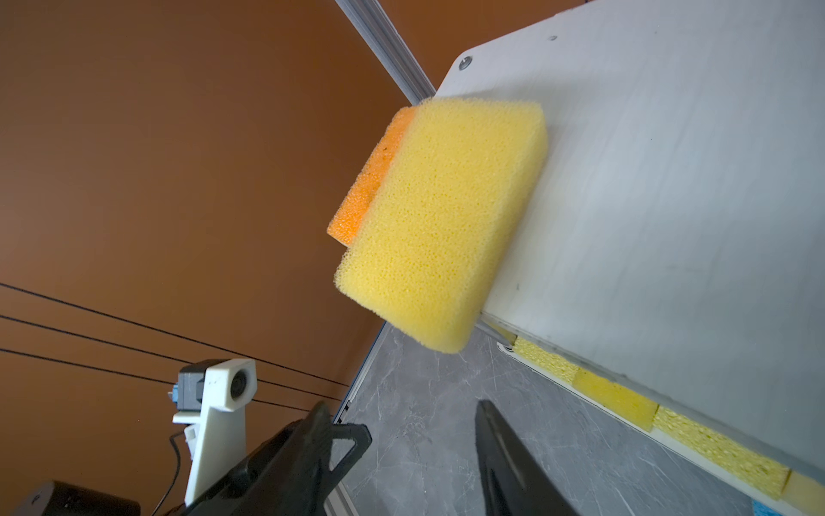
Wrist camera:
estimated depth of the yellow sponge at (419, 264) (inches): 5
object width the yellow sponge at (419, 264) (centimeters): 8
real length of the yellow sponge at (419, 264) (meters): 0.12
